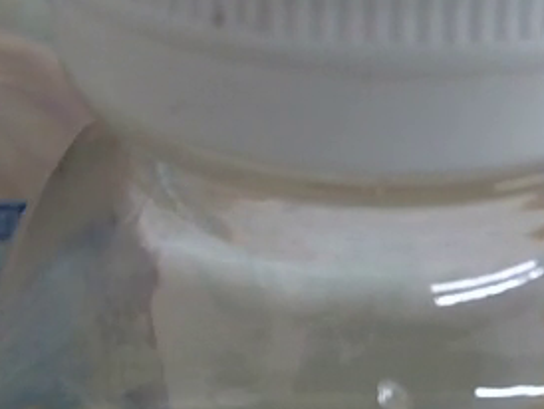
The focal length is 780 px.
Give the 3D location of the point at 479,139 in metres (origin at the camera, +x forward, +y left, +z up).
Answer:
(0.049, -0.014, 0.004)

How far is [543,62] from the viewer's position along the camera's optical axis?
0.046 metres

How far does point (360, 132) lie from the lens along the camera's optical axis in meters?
0.049

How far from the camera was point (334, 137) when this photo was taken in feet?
0.164

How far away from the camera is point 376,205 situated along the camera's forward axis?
0.056 metres

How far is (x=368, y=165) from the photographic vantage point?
0.051 m

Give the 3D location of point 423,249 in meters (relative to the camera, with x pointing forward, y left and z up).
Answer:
(0.057, -0.011, -0.003)

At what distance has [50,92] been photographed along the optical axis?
289 mm

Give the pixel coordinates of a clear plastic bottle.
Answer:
(376, 288)

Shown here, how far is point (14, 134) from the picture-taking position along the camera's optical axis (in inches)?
12.45

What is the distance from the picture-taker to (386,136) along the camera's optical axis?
1.94 inches
